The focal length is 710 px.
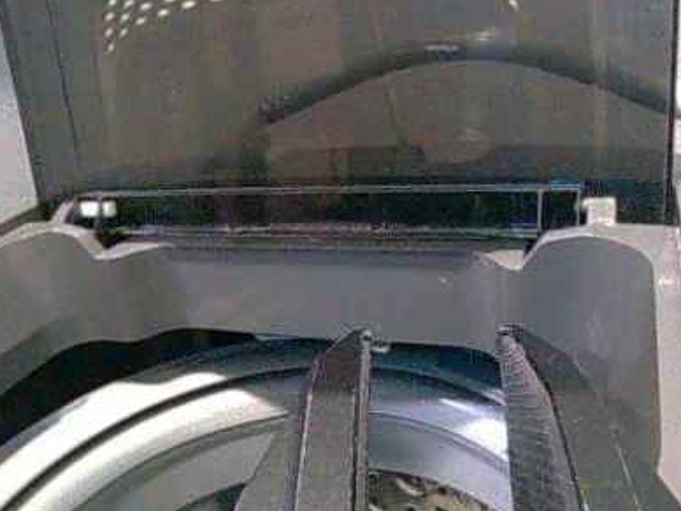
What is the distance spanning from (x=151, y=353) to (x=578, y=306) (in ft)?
1.038

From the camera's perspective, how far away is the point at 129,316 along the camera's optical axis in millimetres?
517

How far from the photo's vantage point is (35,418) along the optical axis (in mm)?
509

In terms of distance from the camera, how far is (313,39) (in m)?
0.421

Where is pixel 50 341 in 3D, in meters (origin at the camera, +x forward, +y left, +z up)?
(0.508, 0.206, -0.061)

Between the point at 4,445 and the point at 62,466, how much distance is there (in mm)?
40

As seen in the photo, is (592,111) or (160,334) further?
(160,334)

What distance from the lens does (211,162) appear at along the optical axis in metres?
0.488

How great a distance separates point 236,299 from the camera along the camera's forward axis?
19.05 inches

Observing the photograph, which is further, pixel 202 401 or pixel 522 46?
pixel 202 401

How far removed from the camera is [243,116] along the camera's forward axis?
0.464 m

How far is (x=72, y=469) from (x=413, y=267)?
272 mm

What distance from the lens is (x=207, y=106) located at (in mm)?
470

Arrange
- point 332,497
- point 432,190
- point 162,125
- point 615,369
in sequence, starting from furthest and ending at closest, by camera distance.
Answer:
point 162,125 > point 432,190 > point 615,369 > point 332,497

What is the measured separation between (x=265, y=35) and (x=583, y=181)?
0.206 meters

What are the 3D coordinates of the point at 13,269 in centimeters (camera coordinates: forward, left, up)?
(47.9, 21.9, -0.9)

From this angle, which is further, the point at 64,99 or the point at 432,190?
the point at 64,99

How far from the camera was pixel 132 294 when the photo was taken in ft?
1.661

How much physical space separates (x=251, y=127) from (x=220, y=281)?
0.105 metres

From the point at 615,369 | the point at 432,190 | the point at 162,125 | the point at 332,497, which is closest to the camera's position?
the point at 332,497

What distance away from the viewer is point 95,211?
1.635ft

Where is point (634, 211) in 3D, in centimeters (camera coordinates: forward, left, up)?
(38.1, -15.9, 2.4)

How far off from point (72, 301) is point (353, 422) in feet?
1.522
